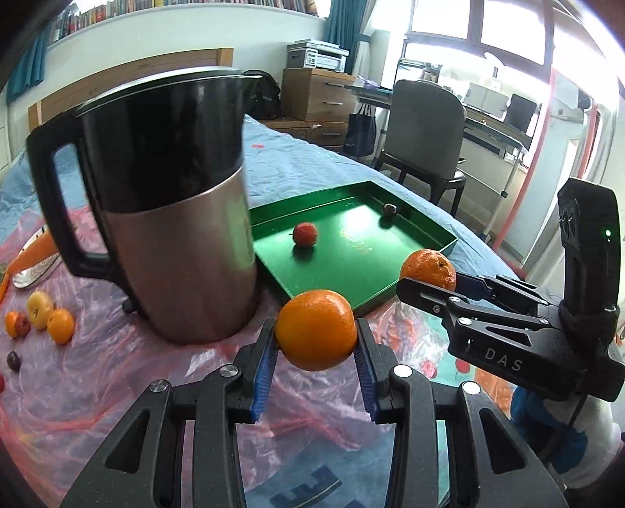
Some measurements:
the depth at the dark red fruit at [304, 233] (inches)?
~13 inches

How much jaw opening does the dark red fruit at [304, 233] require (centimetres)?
~3 centimetres

